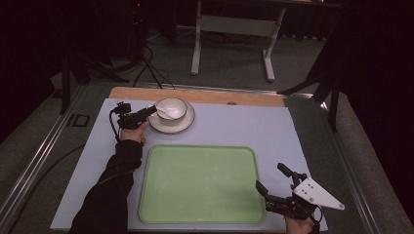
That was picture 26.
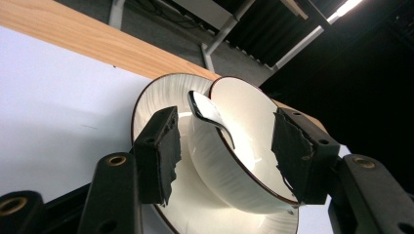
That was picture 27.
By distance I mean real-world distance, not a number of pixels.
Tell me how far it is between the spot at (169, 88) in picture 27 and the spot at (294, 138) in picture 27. 5.6 in
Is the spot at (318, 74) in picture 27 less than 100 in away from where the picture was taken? yes
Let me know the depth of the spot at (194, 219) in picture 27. 5.8 in
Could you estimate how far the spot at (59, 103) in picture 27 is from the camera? 6.1 in
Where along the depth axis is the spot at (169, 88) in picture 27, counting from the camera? 8.0 in
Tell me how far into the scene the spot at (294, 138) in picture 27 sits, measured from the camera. 3.5 in
